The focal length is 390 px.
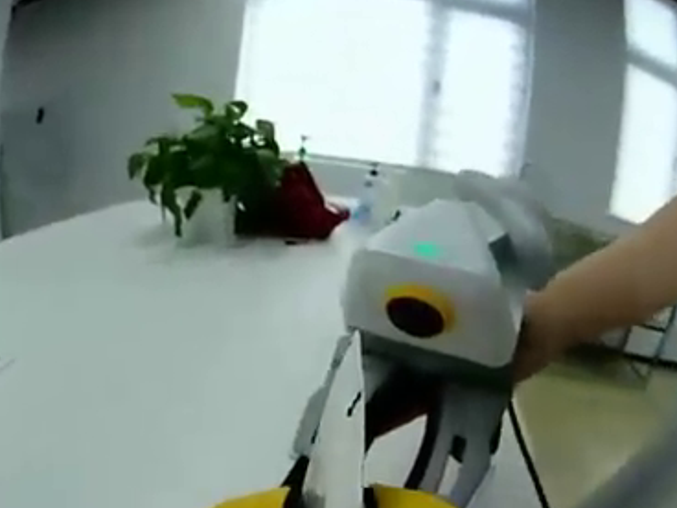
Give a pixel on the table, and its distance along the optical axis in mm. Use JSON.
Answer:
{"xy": [57, 404], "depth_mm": 288}

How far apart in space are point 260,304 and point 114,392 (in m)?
0.277

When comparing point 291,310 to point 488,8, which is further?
point 488,8

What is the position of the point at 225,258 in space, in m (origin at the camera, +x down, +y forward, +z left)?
(0.006, 0.767, 0.227)

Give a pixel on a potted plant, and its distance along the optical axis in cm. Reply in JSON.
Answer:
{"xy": [208, 164], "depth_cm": 77.3}

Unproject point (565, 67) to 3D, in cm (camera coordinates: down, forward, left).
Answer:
(-123.6, 197.5, -142.4)

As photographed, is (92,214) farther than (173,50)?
No

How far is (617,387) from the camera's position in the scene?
191.2 cm

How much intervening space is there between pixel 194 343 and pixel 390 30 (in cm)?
229.4

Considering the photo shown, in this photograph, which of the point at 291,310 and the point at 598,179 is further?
the point at 598,179

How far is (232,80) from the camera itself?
2.255 metres

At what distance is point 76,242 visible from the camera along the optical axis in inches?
31.57

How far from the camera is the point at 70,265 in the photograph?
64.6 cm

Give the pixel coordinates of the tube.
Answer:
(330, 422)

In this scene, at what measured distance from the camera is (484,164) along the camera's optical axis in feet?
7.344

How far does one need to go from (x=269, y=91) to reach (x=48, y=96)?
6.214 feet

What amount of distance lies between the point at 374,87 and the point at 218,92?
973 mm

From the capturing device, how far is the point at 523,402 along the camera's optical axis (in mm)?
1725

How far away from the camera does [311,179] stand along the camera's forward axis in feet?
3.290

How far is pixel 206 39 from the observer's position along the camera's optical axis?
220.4cm
